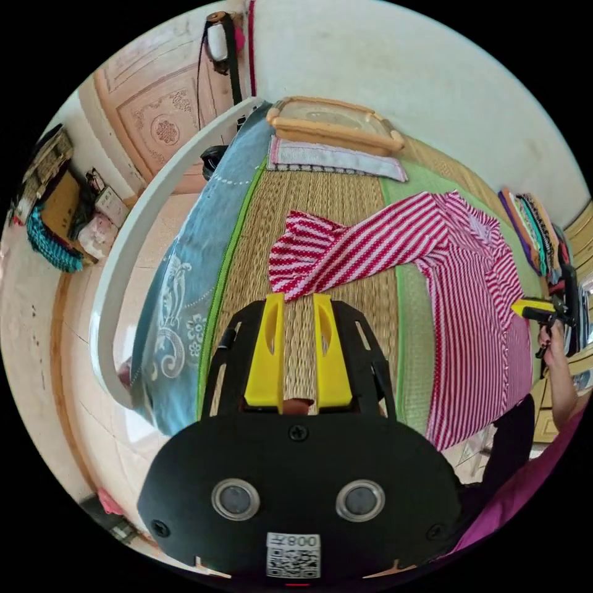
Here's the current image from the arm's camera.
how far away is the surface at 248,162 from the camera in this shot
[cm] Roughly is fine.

~42 centimetres

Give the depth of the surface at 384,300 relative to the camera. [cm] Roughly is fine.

~33 centimetres

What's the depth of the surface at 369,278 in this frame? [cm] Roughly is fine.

~34 centimetres

